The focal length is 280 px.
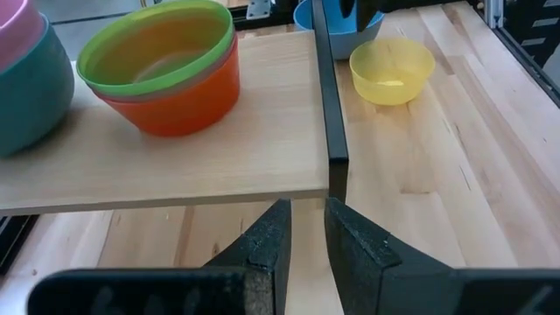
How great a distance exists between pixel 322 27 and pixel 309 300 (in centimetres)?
25.1

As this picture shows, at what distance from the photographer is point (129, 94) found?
180 millimetres

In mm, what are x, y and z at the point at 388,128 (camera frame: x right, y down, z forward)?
(148, -45, 393)

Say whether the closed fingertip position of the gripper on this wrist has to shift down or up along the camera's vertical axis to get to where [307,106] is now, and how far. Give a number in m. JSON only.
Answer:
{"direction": "up", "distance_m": 0.062}

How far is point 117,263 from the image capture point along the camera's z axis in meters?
0.326

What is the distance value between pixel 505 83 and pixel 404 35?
7.49 inches

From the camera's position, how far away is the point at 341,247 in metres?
0.082

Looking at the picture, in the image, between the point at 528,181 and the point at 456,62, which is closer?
the point at 528,181

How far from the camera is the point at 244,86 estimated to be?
253 mm

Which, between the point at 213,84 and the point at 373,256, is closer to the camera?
the point at 373,256

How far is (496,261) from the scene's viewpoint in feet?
0.898

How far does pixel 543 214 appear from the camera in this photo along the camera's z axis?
0.293 m

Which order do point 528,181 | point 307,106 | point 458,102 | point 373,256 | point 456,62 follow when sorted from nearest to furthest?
point 373,256 < point 307,106 < point 528,181 < point 458,102 < point 456,62

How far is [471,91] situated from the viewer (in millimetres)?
415

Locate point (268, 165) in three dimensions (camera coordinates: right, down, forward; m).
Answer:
(-0.010, 0.004, 0.196)

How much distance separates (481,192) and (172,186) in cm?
32.5

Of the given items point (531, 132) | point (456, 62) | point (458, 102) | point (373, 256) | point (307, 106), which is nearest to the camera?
point (373, 256)

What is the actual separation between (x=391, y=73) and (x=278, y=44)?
0.809ft

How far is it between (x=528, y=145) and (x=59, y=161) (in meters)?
0.498

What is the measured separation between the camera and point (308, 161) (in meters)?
0.193

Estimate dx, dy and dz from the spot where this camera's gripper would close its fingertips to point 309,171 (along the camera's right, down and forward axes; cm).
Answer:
(0.8, -1.2, 7.9)

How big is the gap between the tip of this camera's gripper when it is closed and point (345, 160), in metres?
0.053

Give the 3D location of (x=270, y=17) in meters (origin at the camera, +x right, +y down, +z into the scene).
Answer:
(-0.024, -0.299, 0.589)

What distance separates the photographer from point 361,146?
379 mm

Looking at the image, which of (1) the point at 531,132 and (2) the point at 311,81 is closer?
(2) the point at 311,81

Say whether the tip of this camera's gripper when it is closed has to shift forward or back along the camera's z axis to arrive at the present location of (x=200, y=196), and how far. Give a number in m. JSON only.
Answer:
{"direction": "forward", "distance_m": 0.079}

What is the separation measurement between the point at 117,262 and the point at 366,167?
31.9 centimetres
